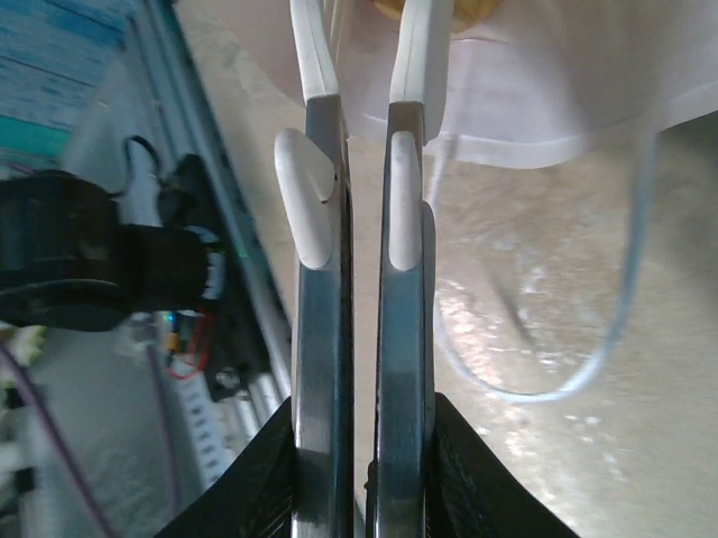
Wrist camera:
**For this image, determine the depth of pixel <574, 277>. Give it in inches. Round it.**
It's about 7 in away.

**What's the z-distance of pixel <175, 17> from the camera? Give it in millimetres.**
It's roughly 416 mm from the lens.

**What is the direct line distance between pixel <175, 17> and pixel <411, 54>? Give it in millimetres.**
The distance is about 428 mm.

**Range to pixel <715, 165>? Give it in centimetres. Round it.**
About 16 cm from the camera.

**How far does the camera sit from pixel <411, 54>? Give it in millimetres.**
It's roughly 85 mm from the lens.

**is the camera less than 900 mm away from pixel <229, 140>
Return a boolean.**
True

